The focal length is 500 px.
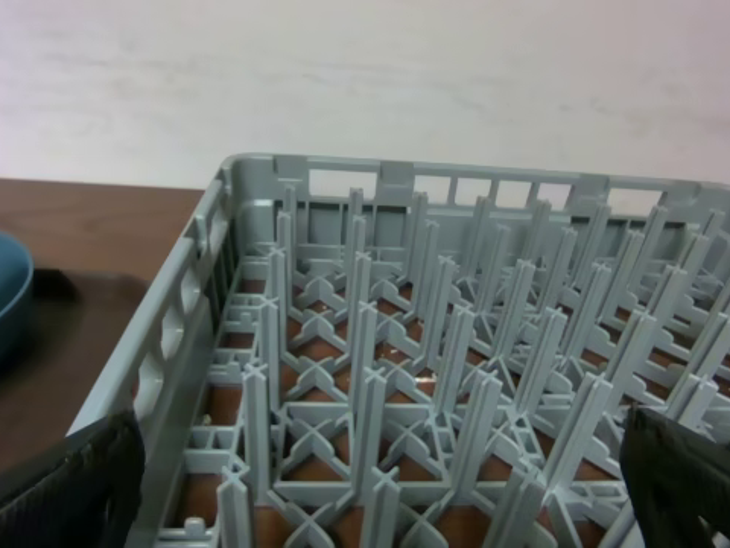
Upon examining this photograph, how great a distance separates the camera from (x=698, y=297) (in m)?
0.438

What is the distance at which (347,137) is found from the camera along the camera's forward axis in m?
0.568

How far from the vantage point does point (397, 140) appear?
570mm

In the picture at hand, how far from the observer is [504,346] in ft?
1.158

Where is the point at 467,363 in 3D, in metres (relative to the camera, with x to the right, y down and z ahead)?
(0.074, 0.064, 0.353)

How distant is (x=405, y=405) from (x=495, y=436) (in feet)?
0.180

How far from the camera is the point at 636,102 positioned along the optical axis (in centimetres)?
55.2

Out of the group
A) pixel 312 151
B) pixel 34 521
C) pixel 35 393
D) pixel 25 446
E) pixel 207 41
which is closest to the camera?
pixel 34 521

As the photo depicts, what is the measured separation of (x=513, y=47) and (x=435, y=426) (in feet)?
1.382

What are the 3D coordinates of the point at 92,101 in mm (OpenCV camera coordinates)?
(-300, -190, 542)

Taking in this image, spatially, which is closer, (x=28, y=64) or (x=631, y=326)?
(x=631, y=326)

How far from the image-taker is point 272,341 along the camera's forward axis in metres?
0.294

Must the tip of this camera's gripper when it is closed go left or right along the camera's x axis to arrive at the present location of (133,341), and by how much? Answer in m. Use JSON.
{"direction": "left", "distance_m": 0.101}

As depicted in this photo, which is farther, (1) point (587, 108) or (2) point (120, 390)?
(1) point (587, 108)

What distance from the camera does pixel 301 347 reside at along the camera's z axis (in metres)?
0.353

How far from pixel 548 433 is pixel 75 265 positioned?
15.93 inches

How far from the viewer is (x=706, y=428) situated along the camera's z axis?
0.301 m

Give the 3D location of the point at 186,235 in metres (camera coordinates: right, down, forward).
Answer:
(-0.107, -0.023, 0.296)

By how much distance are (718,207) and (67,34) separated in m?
0.666

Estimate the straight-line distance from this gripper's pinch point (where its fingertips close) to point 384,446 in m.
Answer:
0.197

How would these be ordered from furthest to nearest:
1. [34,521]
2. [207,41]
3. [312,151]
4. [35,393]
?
[312,151], [207,41], [35,393], [34,521]

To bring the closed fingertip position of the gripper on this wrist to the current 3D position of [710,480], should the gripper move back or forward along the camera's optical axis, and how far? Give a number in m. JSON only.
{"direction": "back", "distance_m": 0.026}

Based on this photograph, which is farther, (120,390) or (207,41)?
(207,41)

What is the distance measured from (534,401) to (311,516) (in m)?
0.152

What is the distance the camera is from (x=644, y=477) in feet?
0.277

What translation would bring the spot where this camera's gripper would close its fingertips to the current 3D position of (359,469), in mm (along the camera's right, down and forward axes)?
(-4, 63, 152)

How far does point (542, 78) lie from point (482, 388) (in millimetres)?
432
